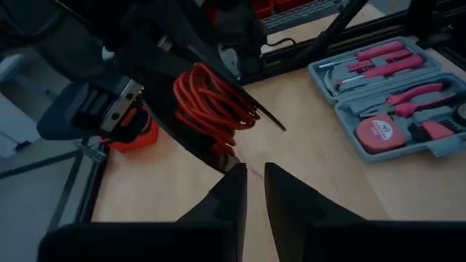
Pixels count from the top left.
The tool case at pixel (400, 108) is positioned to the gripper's right.
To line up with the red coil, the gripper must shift left.
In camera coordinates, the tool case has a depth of 375 mm.
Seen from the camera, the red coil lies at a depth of 117 mm.
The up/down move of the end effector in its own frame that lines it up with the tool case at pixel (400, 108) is 36 mm down.
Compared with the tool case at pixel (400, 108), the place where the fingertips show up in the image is lower.
